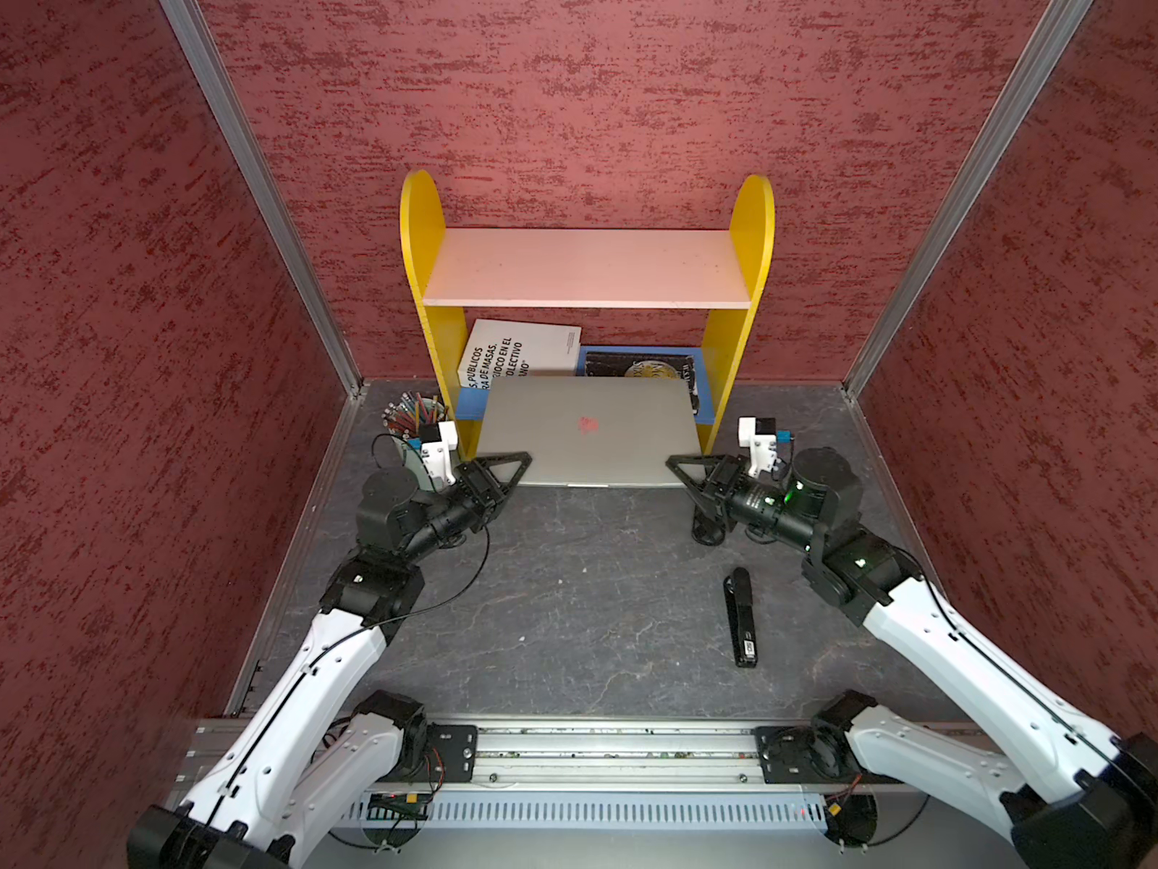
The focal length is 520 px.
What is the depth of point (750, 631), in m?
0.838
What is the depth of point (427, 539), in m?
0.610
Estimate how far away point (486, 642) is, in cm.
86.2
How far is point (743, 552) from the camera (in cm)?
96.5
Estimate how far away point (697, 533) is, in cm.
96.3
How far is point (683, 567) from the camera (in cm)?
95.1
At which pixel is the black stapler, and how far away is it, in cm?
(745, 649), 82.1 cm
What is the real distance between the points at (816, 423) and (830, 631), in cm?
47.1
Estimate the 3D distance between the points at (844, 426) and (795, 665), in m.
0.566
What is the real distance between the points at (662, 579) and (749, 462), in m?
0.361
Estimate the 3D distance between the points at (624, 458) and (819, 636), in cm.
49.0
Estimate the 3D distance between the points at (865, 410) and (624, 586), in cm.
75.7
